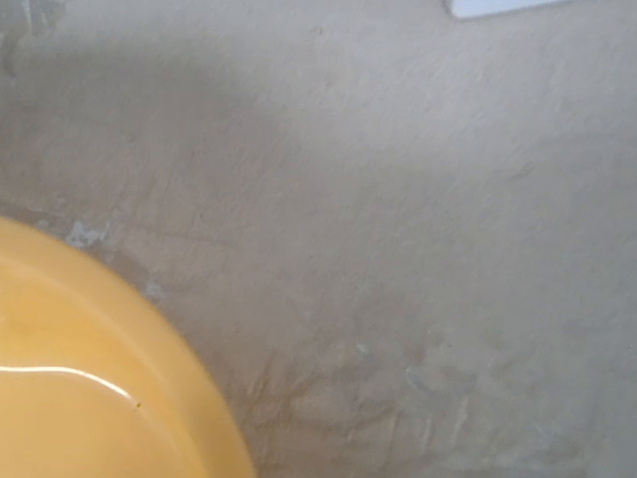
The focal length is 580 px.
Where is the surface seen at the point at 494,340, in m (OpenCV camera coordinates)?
(0.036, 0.020, 0.126)

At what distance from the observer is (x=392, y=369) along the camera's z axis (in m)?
0.126

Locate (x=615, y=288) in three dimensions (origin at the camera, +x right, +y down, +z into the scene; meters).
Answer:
(0.059, 0.010, 0.126)

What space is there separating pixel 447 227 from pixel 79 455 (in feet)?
0.308

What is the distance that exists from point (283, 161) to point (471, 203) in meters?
0.043

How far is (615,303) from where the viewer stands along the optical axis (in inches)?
4.92

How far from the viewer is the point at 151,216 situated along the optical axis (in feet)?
0.460

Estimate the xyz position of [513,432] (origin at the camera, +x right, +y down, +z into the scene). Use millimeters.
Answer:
(39, 38, 121)

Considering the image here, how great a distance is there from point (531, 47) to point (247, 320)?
0.083m

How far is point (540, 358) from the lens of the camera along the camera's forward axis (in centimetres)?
12.4

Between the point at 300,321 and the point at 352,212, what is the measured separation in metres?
0.026

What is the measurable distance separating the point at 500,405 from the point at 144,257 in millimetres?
86

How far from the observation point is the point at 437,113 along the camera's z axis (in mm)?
138

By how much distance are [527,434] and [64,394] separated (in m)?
0.099

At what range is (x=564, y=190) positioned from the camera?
131 mm

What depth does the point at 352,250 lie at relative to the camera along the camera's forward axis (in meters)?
0.133

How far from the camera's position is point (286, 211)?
0.448 feet

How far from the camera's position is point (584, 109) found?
135 mm
